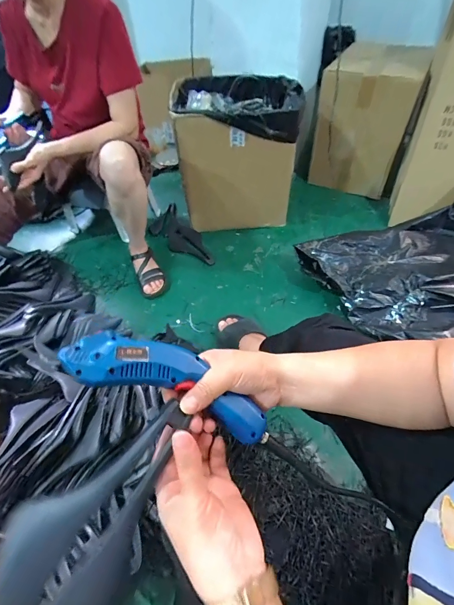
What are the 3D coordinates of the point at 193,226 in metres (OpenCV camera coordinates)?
(-0.125, -0.287, 1.178)

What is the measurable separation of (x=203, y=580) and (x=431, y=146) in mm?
1246

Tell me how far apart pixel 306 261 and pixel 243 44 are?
65.8cm

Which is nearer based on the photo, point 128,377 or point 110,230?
point 128,377

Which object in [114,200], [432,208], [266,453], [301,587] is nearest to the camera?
[301,587]

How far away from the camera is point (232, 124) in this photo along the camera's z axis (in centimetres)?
87.3

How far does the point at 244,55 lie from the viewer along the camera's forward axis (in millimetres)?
969

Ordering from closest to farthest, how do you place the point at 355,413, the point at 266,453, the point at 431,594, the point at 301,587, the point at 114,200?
1. the point at 431,594
2. the point at 355,413
3. the point at 301,587
4. the point at 266,453
5. the point at 114,200

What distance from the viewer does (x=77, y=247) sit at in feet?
3.749

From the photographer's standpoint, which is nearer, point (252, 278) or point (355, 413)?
point (355, 413)

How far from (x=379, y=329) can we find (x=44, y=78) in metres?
1.110

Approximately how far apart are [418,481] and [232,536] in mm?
267

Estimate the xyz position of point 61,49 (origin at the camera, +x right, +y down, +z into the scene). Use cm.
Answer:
(-41.2, -63.2, 78.4)

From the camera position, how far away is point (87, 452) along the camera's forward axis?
55.0cm

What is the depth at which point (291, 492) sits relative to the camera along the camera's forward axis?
2.113 feet

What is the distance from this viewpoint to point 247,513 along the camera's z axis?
0.286 metres

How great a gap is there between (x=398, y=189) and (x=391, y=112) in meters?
0.254

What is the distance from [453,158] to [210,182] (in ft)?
2.581

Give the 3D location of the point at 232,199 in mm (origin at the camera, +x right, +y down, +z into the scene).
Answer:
(20, -356, 1092)

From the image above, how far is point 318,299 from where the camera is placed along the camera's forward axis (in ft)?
3.215

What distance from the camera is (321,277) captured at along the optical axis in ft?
3.069

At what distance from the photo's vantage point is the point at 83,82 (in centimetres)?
76.5

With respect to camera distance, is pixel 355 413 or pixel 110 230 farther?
pixel 110 230
